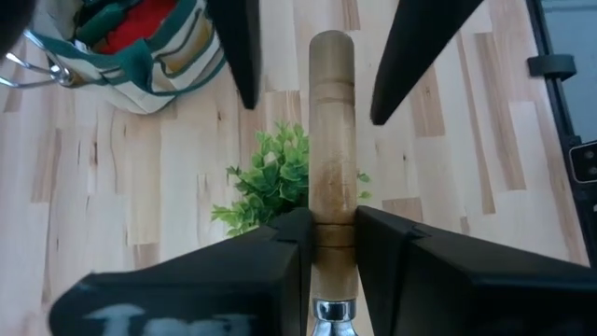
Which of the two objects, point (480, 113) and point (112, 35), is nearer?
point (112, 35)

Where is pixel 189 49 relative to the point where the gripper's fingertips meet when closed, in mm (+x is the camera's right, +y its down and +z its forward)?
(-116, -134, 177)

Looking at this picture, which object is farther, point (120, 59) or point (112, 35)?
point (112, 35)

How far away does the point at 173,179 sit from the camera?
362 millimetres

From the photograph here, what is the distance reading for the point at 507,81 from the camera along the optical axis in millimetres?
389

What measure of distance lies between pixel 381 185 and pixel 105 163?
0.336 m

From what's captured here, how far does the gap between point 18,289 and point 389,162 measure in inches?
17.71

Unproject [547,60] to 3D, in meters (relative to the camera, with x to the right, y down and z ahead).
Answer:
(0.319, -0.143, 0.387)

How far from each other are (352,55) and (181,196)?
30.3 centimetres

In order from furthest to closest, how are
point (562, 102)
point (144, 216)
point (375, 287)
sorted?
point (562, 102), point (144, 216), point (375, 287)

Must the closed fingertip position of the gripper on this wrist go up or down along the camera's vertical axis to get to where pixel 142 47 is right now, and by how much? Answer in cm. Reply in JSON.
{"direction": "up", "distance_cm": 11.5}

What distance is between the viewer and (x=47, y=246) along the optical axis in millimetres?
346

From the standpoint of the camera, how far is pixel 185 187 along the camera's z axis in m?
0.360

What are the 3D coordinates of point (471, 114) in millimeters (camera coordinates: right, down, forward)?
(217, -72, 380)

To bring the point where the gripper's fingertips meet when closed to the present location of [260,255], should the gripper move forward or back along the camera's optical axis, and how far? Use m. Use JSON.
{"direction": "back", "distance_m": 0.053}

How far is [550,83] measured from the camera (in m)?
0.389

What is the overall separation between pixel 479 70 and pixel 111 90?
43.5cm

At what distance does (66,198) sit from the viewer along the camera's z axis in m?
0.357

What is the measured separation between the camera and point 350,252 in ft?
0.318

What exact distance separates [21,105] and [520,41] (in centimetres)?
65.5

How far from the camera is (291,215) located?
0.324 ft

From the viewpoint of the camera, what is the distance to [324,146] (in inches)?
4.05

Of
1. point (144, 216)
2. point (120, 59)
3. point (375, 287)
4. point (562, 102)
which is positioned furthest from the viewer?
point (562, 102)

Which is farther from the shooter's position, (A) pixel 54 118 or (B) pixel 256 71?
(A) pixel 54 118

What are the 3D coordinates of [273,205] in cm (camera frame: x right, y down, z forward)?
(-2.0, 2.6, 22.2)

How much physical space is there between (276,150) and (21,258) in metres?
0.343

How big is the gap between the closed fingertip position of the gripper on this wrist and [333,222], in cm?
1.2
